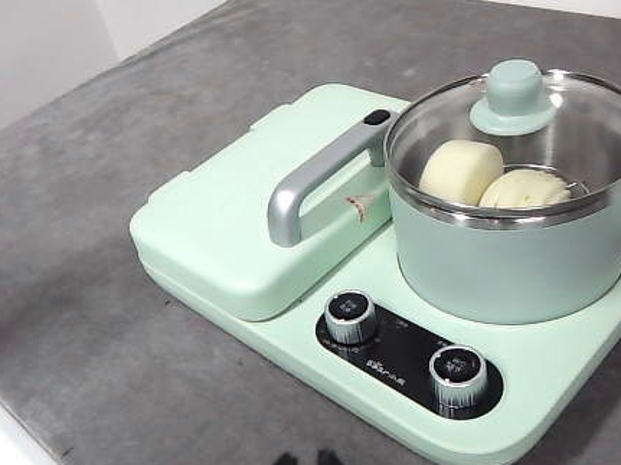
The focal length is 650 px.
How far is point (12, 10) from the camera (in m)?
1.445
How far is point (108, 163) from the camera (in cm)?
77.4
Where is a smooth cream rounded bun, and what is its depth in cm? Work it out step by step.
Location: (460, 169)
Endpoints: (428, 162), (496, 179)
Apparent size = sqrt((496 - 428)^2 + (179 - 162)^2) = 70 px
Actual size: about 4.5 cm
Depth = focal length * actual size / apparent size = 650 * 4.5 / 70 = 41.8 cm
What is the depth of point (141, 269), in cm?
62.0
